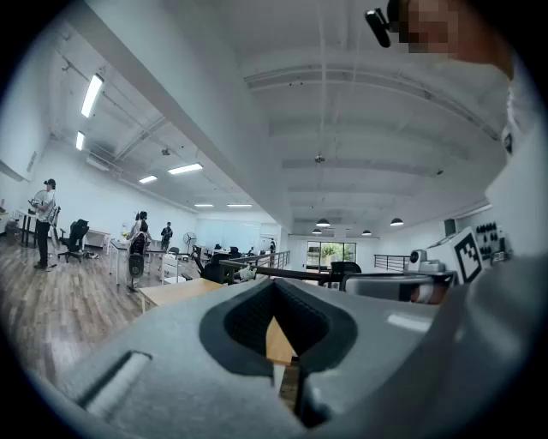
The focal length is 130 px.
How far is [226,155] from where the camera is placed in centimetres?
135.9

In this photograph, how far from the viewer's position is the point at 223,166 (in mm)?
1531

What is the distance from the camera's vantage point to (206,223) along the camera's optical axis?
6.566 metres

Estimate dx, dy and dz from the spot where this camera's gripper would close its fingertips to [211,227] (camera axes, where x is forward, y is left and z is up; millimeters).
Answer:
(6389, 3431, -531)

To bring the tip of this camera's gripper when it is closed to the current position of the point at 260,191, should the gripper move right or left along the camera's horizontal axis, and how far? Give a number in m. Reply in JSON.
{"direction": "left", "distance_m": 0.293}

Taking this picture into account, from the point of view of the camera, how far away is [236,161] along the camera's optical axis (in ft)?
5.191

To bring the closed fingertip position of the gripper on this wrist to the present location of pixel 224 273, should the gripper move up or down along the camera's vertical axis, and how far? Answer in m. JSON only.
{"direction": "down", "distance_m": 0.705}

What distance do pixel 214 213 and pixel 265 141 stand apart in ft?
17.711

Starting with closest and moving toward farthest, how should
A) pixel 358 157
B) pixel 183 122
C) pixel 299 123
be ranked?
pixel 183 122 < pixel 299 123 < pixel 358 157

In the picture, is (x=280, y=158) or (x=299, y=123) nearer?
(x=299, y=123)

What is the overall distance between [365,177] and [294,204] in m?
3.577

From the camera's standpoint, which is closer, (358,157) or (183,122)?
(183,122)

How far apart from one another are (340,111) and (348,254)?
6387mm

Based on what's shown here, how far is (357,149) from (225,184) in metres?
4.991

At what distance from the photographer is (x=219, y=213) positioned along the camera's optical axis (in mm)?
6677

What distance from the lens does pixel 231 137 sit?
1385 mm

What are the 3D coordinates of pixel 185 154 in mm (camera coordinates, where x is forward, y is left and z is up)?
(3352, 2807, 1944)

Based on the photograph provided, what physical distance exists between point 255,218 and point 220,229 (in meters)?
1.960

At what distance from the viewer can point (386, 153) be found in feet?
8.953

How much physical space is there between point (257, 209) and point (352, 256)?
5.610m

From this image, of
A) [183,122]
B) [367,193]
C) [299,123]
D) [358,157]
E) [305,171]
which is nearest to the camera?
[183,122]

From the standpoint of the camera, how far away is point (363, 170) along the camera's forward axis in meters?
3.558

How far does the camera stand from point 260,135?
7.251ft

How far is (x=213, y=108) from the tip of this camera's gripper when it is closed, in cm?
156.6

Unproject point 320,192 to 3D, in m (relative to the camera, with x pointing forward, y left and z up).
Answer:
(5.208, -1.915, 1.019)

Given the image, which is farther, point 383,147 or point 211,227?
point 211,227

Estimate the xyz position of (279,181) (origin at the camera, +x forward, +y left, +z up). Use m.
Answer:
(4.057, -0.146, 1.137)
